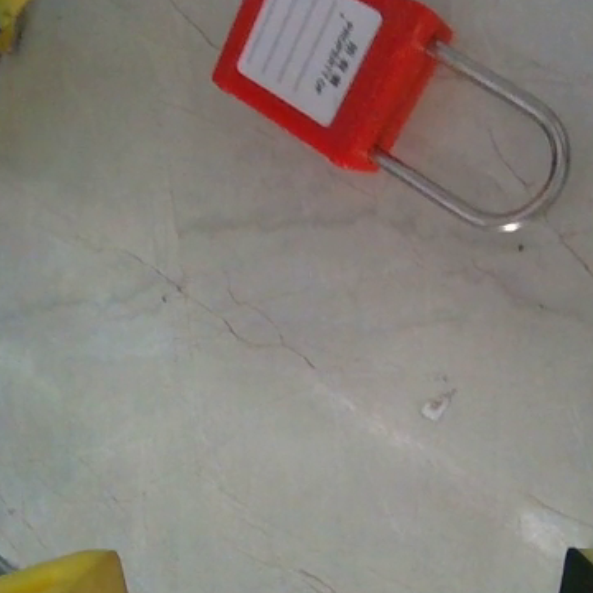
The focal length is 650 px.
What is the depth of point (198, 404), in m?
0.207
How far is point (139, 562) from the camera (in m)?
0.233
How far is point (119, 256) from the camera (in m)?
0.212
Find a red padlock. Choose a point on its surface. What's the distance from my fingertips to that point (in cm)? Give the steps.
Where the fingertips would meet: at (343, 584), depth ≈ 9.3 cm
Red padlock: at (331, 53), depth ≈ 14.8 cm
Ahead = object depth - fingertip depth = 14.8 - 9.3 = 5.5 cm
Right of the fingertips ≈ -0.2 cm
Down from the fingertips ≈ -10.1 cm
Total distance = √(ahead² + right² + down²) = √(5.5² + (-0.2)² + (-10.1)²) = 11.5 cm
